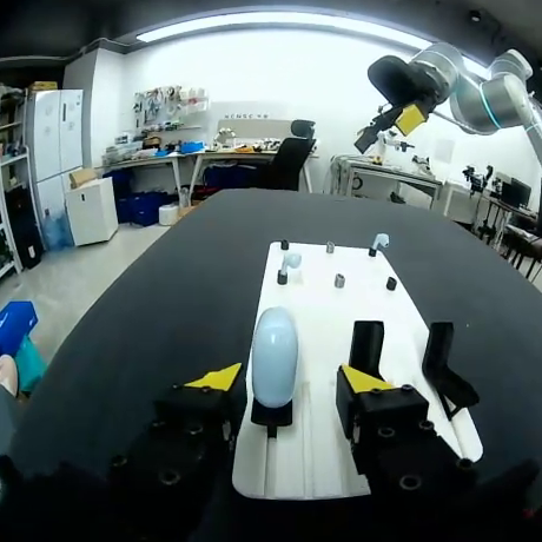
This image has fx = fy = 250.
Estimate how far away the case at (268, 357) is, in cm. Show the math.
Actual size ≈ 2.1 cm
Edge pixels: (252, 357), (297, 357)
Size in pixels = 297 - 252 = 45 px
Depth = focal length * actual size / size in pixels = 250 * 2.1 / 45 = 11.7 cm
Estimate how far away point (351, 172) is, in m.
2.10
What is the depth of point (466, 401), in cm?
11.4
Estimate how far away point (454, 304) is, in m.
0.26
